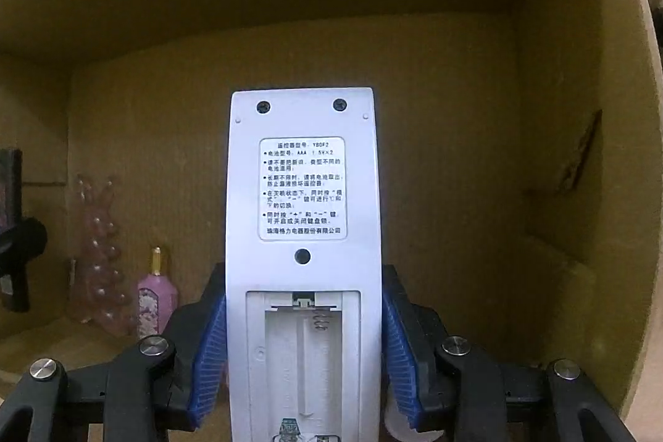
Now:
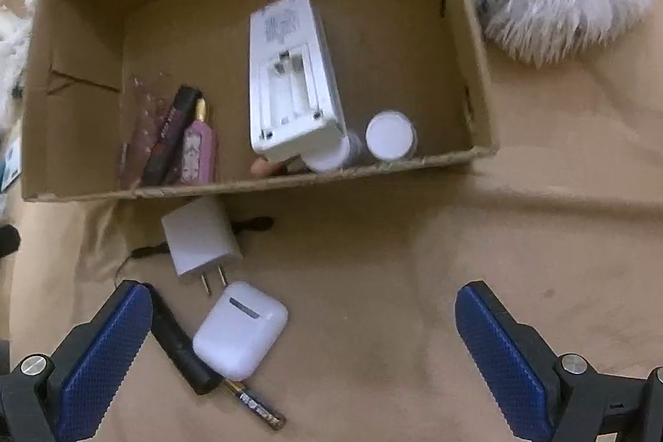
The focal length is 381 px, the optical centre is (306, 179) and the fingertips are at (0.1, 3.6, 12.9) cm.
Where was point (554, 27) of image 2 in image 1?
out of view
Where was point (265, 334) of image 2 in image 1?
out of view
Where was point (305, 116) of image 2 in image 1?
out of view
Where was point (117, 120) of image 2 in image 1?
[63, 222]
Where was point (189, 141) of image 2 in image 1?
[144, 301]
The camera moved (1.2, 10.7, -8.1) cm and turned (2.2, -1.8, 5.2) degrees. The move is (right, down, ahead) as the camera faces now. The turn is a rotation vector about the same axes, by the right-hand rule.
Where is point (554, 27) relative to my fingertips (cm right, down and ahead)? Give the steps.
Same point in image 1: out of view, so can't triangulate
Depth by eye ≈ 17.4 cm
Right of the camera ≈ 14.4 cm
Down from the camera ≈ -8.8 cm
From the fingertips = (right, down, depth) - fingertips = (14.4, -8.8, 17.4) - (0.1, 3.6, 12.9) = (14.3, -12.4, 4.5) cm
Between the fingers? no
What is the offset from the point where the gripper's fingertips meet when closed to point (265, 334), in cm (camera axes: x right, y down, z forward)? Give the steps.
Same point in image 1: out of view, so can't triangulate
Depth by eye ≈ 18.1 cm
Right of the camera ≈ -2.1 cm
Down from the camera ≈ 7.9 cm
From the fingertips = (right, down, depth) - fingertips = (-2.1, 7.9, 18.1) - (0.1, 3.6, 12.9) = (-2.2, 4.3, 5.2) cm
Between the fingers? no
